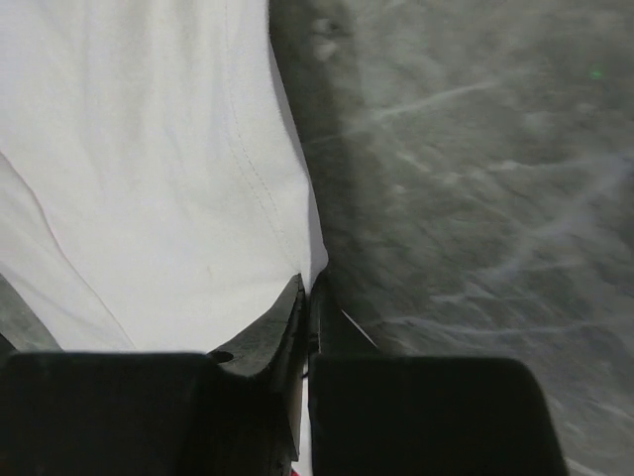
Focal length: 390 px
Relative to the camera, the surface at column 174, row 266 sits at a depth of 188 millimetres.
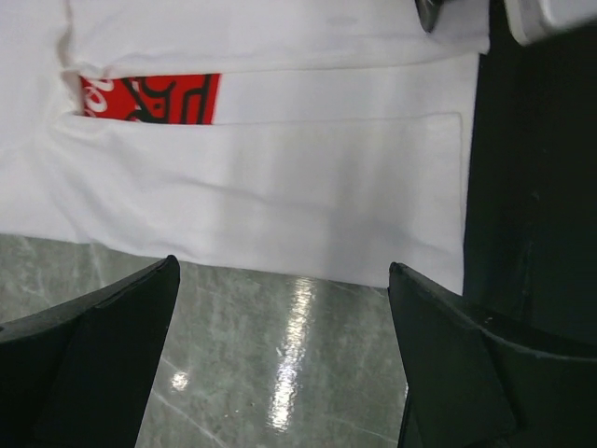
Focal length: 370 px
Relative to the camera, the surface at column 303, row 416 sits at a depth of 291 millimetres.
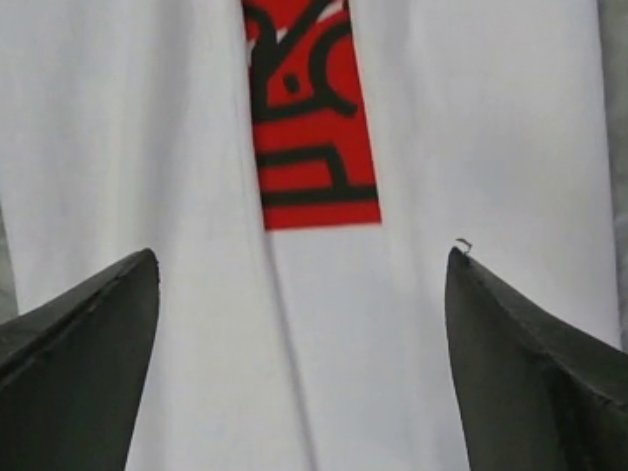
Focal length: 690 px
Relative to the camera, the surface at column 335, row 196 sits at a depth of 295 millimetres.
